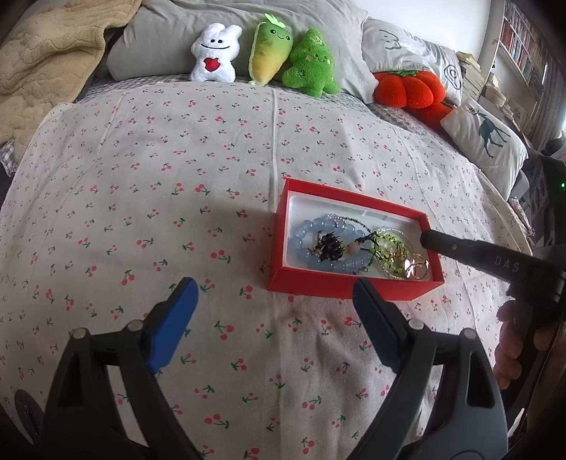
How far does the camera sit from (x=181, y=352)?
138mm

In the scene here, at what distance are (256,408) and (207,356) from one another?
5.9 cm

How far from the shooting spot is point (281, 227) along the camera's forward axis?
18.4 cm

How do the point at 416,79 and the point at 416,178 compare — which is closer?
the point at 416,178

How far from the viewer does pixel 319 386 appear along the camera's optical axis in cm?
14.4

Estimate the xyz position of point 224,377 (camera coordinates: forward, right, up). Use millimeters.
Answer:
(134, -38, -118)

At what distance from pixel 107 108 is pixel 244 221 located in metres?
0.360

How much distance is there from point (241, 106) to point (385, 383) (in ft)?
1.404

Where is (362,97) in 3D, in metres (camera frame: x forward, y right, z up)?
(0.640, 0.318, 0.449)

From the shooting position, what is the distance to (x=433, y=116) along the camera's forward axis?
1.951ft

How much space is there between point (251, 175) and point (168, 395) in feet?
0.821

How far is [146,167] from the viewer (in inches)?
9.59

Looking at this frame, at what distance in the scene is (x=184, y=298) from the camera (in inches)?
3.46

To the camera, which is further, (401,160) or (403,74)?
(403,74)

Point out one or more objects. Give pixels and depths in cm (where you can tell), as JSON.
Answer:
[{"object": "beige blanket", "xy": [46, 60]}, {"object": "red box", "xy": [340, 287], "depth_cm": 17.4}, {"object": "grey pillow", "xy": [159, 42]}, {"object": "green tree plush", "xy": [311, 64], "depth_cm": 43.8}, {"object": "yellow-green plush", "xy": [271, 53], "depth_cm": 41.3}, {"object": "orange pumpkin cushion", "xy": [407, 88], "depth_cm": 55.8}]

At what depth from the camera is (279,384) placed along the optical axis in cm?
13.8

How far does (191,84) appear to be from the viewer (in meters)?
0.338

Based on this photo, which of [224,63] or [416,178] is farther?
[224,63]
